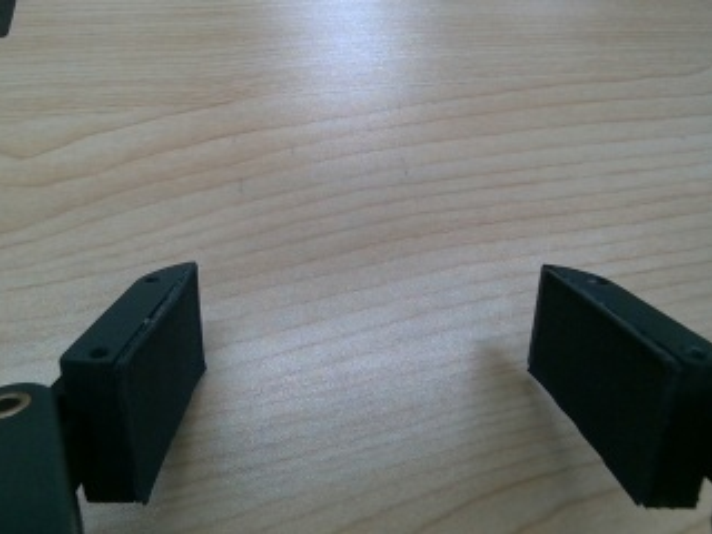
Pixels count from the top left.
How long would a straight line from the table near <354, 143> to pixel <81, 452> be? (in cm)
11
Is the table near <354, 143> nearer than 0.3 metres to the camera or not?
Yes.
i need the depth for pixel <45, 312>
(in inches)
4
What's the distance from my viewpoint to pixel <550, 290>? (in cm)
9
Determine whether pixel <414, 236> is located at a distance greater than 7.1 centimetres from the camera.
Yes.
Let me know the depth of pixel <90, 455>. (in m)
0.06
